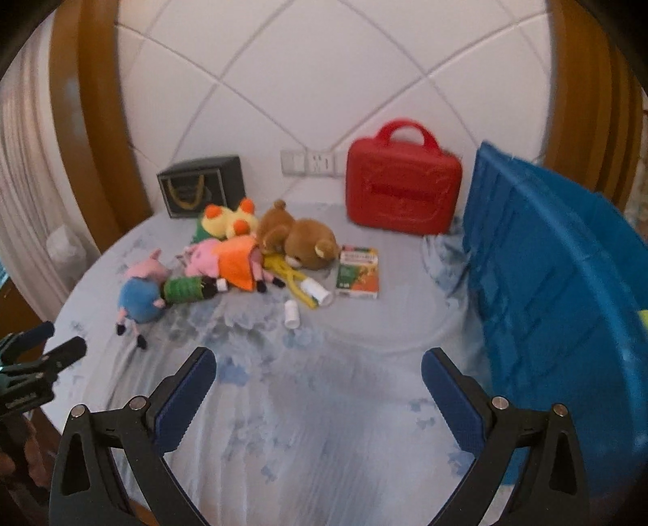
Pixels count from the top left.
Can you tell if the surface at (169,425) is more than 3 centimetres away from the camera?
Yes.
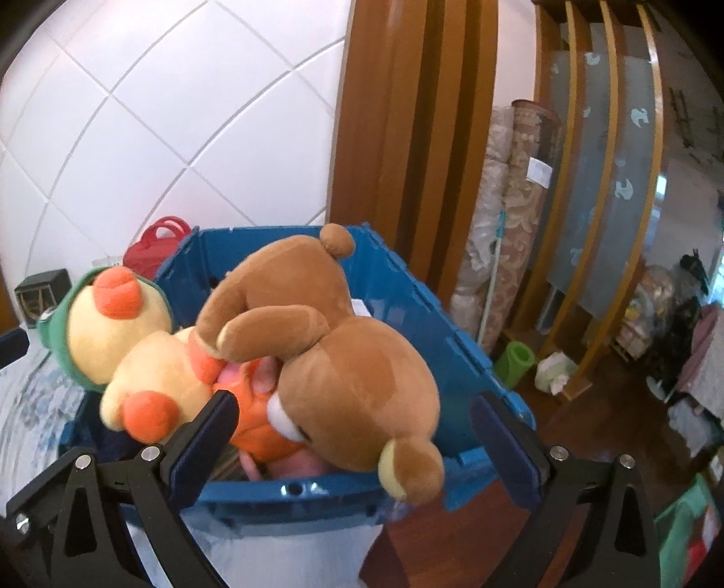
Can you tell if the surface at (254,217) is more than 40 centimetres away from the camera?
Yes.
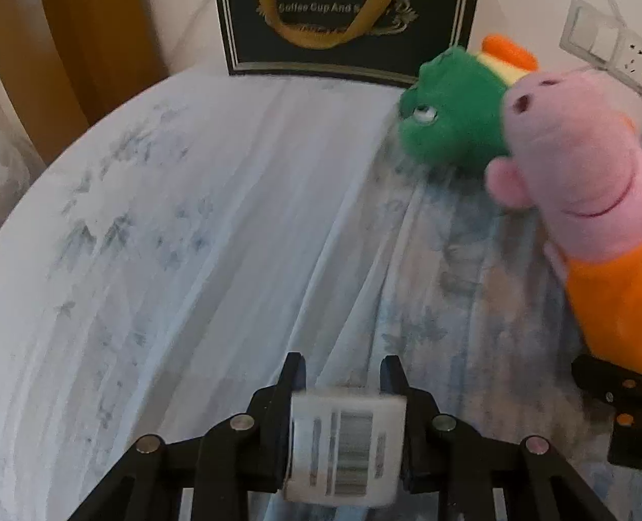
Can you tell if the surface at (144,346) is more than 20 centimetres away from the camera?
No.
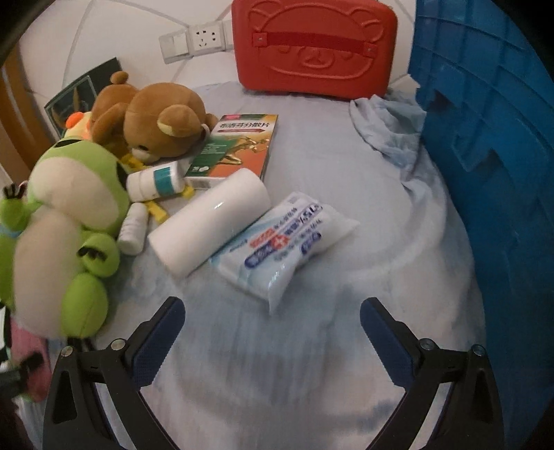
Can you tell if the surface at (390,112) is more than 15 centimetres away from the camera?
Yes.
